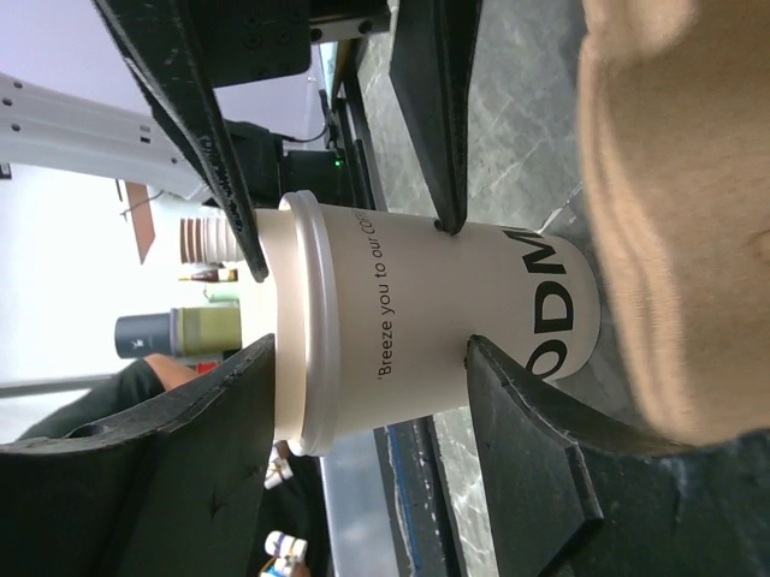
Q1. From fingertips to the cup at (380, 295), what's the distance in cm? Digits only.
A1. 2.0

